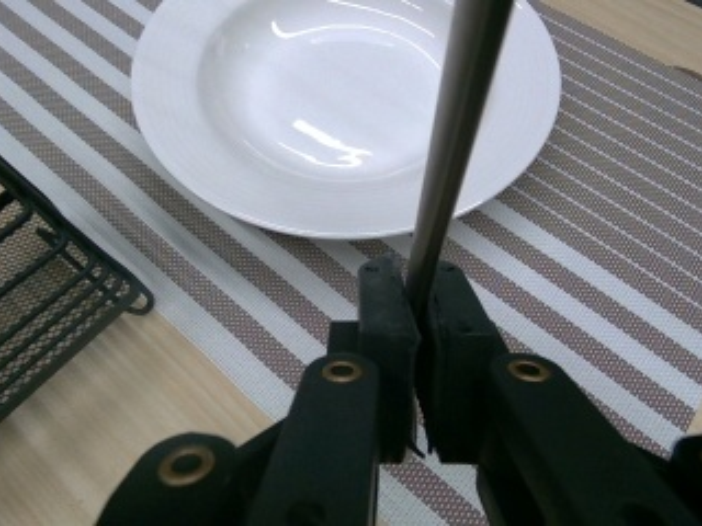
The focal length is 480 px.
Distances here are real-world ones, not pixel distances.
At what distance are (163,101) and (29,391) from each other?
13.7 cm

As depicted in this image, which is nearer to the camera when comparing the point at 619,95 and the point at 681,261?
the point at 681,261

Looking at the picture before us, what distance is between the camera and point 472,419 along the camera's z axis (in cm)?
7.6

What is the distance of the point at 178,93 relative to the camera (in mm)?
235

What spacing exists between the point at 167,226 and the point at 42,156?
0.085 meters

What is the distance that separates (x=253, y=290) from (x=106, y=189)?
0.321 ft

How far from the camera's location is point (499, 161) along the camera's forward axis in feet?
0.695

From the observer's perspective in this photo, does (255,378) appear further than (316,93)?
No

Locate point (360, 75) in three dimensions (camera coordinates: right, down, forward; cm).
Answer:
(0.6, -10.6, 26.9)

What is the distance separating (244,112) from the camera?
0.255 metres

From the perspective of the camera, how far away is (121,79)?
0.279 meters

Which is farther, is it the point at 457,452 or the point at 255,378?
the point at 255,378

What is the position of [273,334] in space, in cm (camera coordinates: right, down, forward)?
(-3.4, 3.2, 21.2)

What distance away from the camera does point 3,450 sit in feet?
0.634

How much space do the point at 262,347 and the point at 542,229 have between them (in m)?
0.146

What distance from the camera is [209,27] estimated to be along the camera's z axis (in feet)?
0.845

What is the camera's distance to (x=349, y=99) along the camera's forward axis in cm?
26.1
